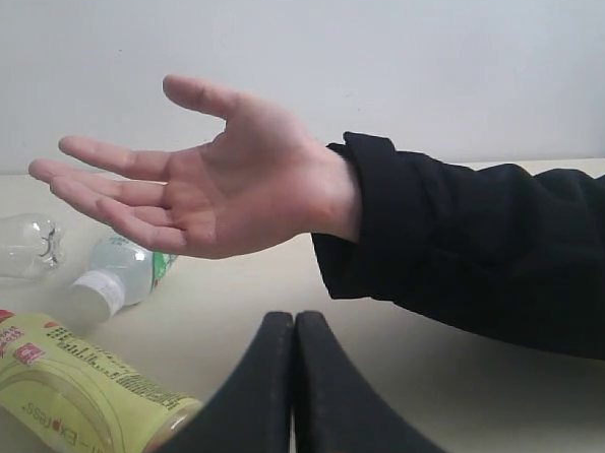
* **move to the yellow bottle seen at (93, 408) in tool frame:** Left: 0.107 meters, down: 0.129 meters and forward: 0.122 meters
* **gripper tip distance to the black sleeve seen at (501, 253):** 0.180 meters
